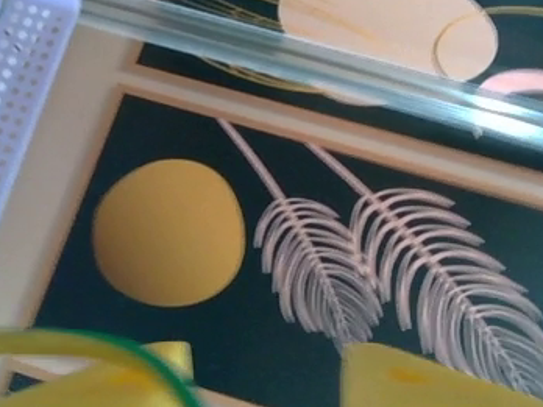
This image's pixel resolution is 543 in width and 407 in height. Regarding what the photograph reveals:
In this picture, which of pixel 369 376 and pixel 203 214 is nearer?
pixel 369 376

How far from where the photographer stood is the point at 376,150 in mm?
766

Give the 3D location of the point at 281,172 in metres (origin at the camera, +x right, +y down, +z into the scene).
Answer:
(0.012, -0.039, 0.758)

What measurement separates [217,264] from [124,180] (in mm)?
154

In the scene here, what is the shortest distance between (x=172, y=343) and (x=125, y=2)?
0.429m

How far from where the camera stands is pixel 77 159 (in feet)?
2.464

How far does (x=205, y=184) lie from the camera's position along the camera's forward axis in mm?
751

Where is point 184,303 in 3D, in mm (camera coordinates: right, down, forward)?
(-99, 112, 714)

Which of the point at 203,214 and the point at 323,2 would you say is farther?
the point at 203,214

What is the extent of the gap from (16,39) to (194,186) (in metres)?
0.261

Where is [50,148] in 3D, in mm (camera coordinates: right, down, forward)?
(-272, -68, 751)

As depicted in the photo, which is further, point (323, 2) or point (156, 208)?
point (156, 208)

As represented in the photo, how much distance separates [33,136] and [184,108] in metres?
0.190

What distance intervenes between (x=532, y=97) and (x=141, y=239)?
499 millimetres

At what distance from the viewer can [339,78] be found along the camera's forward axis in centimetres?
77.5

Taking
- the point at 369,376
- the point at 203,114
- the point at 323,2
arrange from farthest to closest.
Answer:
the point at 203,114 > the point at 323,2 > the point at 369,376

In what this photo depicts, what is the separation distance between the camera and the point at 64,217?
2.402 ft

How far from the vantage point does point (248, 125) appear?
771mm

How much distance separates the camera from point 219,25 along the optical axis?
771 millimetres

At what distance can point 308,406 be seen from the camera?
688 millimetres

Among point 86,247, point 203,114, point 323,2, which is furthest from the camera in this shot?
point 203,114

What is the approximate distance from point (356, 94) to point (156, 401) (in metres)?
0.730

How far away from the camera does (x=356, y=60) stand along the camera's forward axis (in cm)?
76.4
